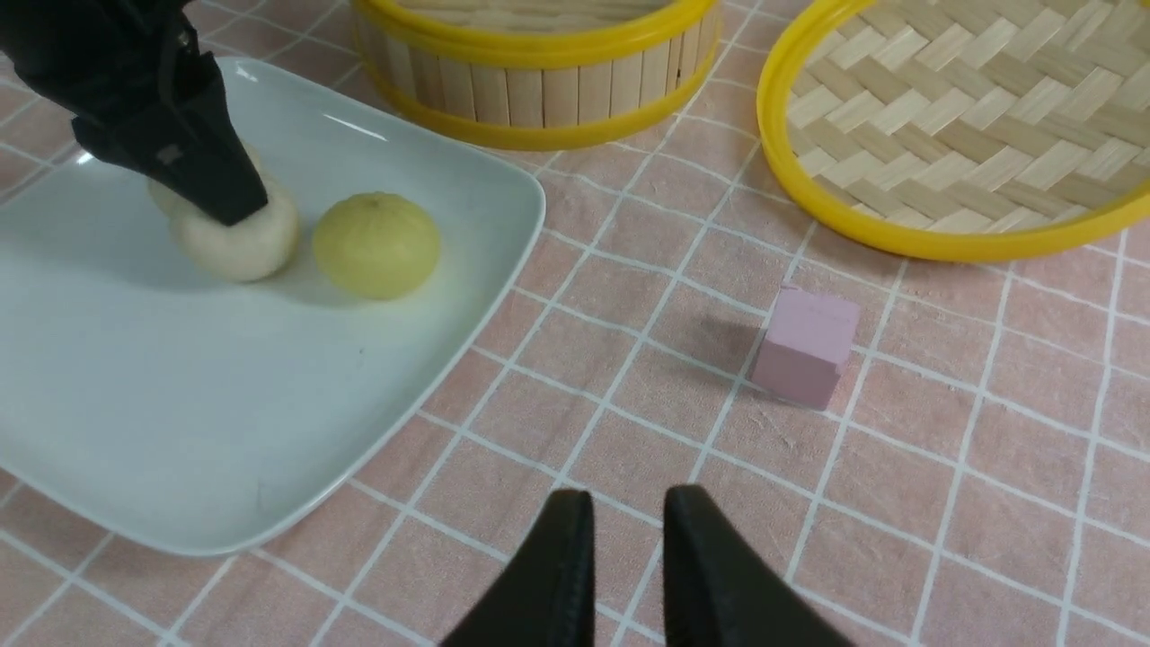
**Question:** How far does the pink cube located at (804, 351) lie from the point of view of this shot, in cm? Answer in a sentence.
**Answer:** From the viewpoint of this photo, the pink cube located at (804, 351) is 33 centimeters away.

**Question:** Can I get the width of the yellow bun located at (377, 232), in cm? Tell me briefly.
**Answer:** The yellow bun located at (377, 232) is roughly 5 centimeters across.

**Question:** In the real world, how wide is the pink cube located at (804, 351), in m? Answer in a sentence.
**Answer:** A grasp on the pink cube located at (804, 351) requires a jaw opening of about 0.03 meters.

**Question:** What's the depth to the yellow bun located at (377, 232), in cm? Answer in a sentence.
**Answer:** Measured from the camera, the yellow bun located at (377, 232) is 35 centimeters away.

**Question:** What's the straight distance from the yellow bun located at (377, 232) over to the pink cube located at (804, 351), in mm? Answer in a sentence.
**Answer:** The distance from the yellow bun located at (377, 232) to the pink cube located at (804, 351) is 188 millimeters.

